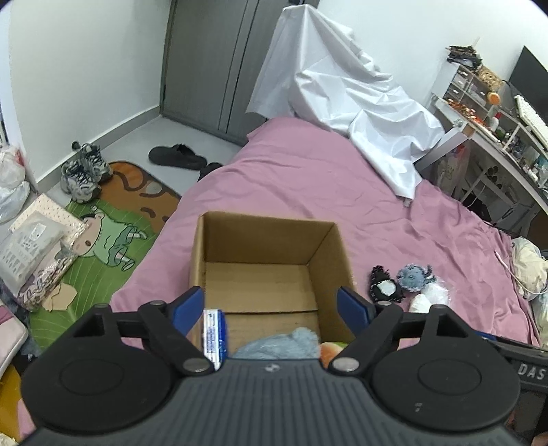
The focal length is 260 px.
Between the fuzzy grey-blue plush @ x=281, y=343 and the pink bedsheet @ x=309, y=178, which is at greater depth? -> the pink bedsheet
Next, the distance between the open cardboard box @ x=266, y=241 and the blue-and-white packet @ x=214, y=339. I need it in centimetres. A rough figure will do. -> around 13 centimeters
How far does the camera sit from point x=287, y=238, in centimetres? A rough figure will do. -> around 30 centimeters
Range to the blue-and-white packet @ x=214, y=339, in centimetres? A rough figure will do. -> around 22 centimeters
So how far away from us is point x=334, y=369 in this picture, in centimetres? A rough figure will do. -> around 6 centimeters
